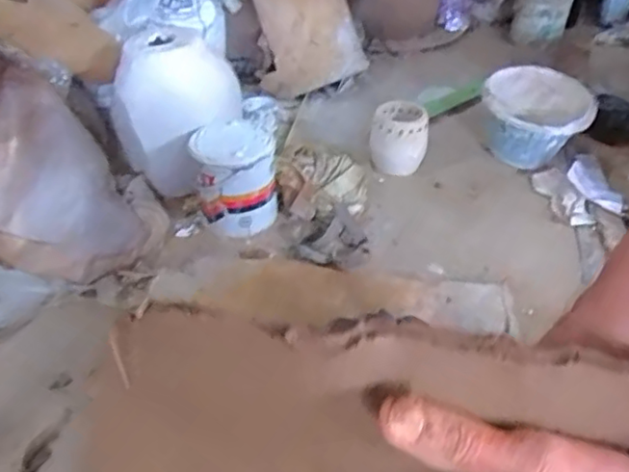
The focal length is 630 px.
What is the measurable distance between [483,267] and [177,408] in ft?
3.602

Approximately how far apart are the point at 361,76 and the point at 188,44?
841 millimetres

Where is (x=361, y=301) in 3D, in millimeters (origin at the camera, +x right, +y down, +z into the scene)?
(92, 126, 1228)

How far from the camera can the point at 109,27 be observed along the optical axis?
1741mm

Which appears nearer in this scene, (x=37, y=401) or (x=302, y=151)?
(x=37, y=401)

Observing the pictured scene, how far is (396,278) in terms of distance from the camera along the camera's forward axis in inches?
50.20

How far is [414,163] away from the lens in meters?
1.569

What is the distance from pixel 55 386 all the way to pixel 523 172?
1.164 metres

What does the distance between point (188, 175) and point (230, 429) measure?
1.260 metres

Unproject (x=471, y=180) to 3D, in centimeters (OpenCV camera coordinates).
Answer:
(39.3, -13.9, 158.1)

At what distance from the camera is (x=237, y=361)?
27.5cm

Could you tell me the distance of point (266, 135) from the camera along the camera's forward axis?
1.361m

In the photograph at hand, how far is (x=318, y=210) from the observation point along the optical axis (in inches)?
55.68

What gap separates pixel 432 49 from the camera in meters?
2.257

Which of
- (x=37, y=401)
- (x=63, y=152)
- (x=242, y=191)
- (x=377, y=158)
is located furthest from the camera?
(x=377, y=158)

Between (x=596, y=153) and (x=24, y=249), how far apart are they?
139.5 cm

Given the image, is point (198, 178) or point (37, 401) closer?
point (37, 401)

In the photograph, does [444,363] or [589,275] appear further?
[589,275]

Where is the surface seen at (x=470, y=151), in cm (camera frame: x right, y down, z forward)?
(40.6, -21.9, 164.6)

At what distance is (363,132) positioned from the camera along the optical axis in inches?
82.67

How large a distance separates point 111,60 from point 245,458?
156.2 centimetres

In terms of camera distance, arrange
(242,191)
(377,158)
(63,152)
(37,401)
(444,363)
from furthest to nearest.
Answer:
(377,158) → (242,191) → (63,152) → (37,401) → (444,363)

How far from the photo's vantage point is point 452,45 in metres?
2.274
